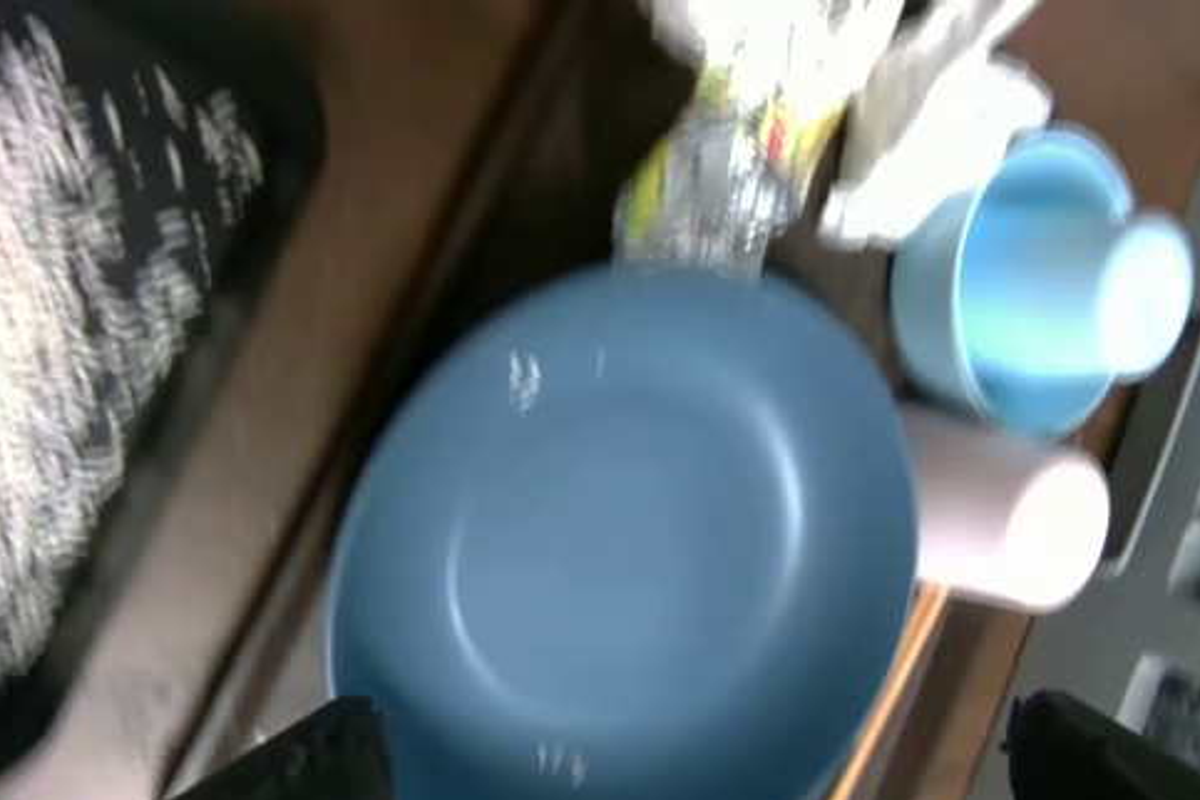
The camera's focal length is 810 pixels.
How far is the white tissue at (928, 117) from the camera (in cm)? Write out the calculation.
True size ≈ 5.7 cm
Opposite edges: (877, 64), (986, 177)
Apparent size = sqrt((986 - 877)^2 + (177 - 64)^2) = 157 px
Depth = focal length * true size / apparent size = 810 * 5.7 / 157 = 29.4 cm
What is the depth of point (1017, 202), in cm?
32.8
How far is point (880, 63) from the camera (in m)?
0.265
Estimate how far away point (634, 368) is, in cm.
27.2
